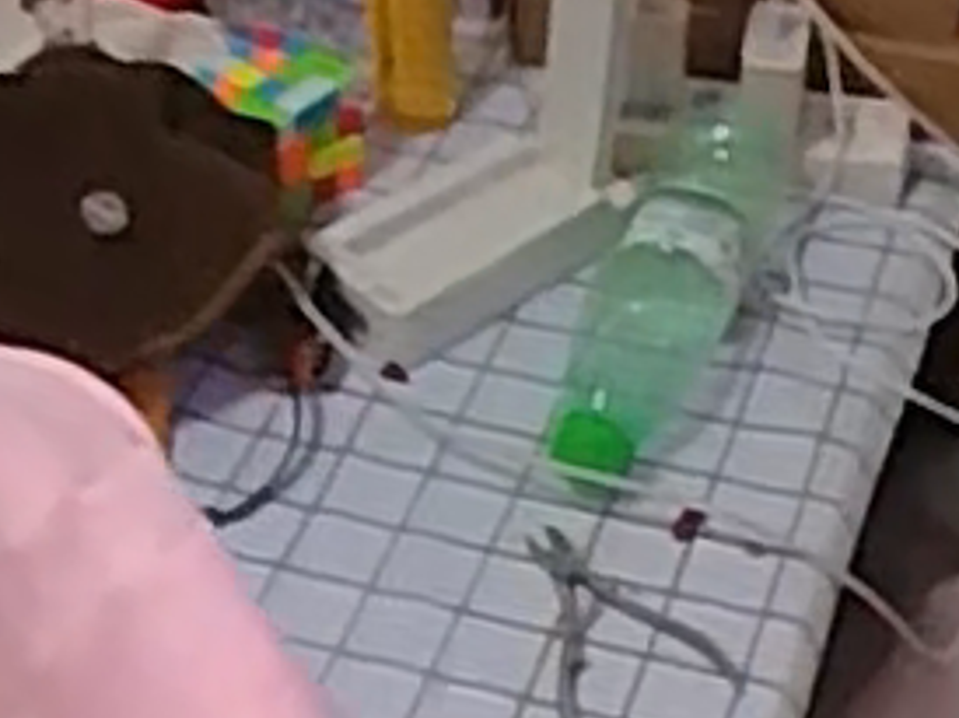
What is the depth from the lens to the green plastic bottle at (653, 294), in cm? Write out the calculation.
Edges: (758, 107), (573, 485)
Real size across the line of sight ≈ 19.0 cm
Size in pixels = √((758 − 573)² + (485 − 107)²) = 421 px
Focal length ≈ 2230 px
Depth = focal length × real size ÷ size in pixels = 2230 × 19.0 ÷ 421 = 100.6 cm
